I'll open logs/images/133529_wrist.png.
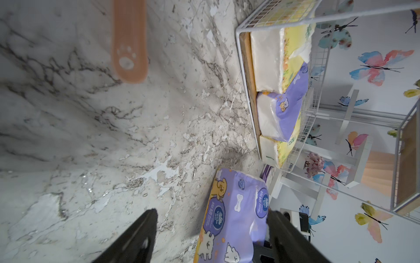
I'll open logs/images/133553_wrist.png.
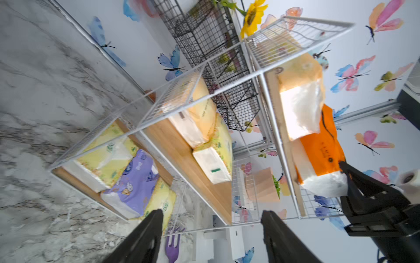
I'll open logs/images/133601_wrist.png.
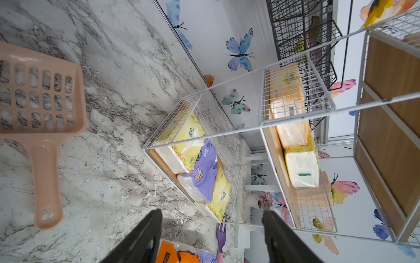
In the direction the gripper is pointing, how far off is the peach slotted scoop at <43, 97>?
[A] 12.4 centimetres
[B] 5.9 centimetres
[A] 12.4 centimetres

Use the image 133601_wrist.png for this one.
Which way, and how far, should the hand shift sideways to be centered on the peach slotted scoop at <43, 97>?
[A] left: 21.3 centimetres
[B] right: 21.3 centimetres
[A] left: 21.3 centimetres

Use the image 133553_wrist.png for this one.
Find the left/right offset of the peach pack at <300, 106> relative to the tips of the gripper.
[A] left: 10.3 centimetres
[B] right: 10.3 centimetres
[B] right: 10.3 centimetres

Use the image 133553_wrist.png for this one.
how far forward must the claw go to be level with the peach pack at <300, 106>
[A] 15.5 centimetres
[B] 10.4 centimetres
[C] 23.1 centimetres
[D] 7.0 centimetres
[B] 10.4 centimetres

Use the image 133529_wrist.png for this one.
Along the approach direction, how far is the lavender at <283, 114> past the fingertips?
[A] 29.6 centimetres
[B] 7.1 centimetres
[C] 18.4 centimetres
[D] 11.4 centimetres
[C] 18.4 centimetres

